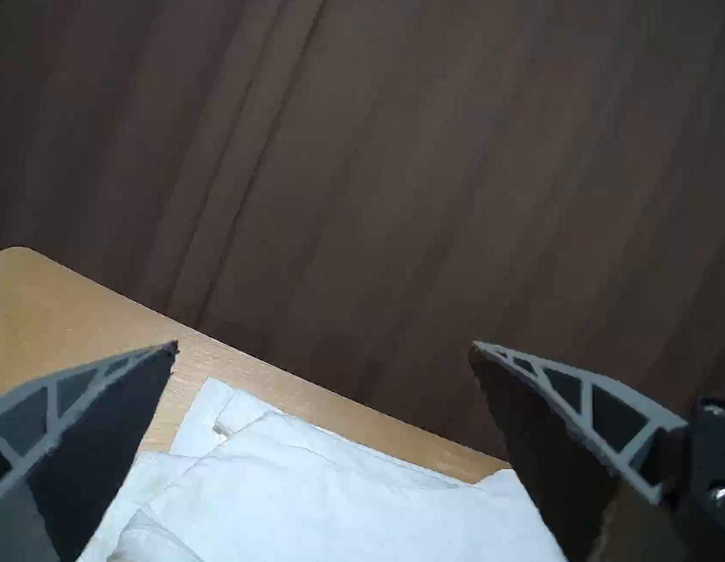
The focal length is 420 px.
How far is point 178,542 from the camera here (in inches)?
8.82

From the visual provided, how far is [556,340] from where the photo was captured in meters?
0.972

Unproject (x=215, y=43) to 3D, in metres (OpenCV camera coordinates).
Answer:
(-0.302, -0.488, 0.784)

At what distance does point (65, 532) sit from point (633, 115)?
3.397 feet

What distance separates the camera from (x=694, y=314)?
3.088 ft

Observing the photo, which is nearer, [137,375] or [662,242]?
[137,375]

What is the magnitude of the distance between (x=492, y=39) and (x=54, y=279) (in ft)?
2.746

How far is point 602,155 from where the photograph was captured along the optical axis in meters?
0.834

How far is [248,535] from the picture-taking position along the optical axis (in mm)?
254

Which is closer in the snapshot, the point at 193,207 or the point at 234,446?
the point at 234,446

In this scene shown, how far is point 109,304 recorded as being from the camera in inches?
15.35

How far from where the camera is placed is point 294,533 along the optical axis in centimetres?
27.1

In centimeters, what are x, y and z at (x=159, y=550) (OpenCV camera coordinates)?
(-11.0, 15.2, 21.6)

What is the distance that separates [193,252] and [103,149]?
0.312 meters

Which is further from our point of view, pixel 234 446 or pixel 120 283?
pixel 120 283

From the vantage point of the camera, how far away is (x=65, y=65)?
0.790 m

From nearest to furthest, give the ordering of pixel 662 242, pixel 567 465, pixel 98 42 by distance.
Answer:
1. pixel 567 465
2. pixel 98 42
3. pixel 662 242

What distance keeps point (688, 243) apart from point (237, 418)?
1.017m

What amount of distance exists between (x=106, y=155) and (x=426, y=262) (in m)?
0.759

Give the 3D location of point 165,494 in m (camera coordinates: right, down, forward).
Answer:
(-0.121, 0.136, 0.251)

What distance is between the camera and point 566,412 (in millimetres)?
78

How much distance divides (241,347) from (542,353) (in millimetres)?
705

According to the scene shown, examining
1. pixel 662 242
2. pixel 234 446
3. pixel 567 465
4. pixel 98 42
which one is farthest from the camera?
pixel 662 242
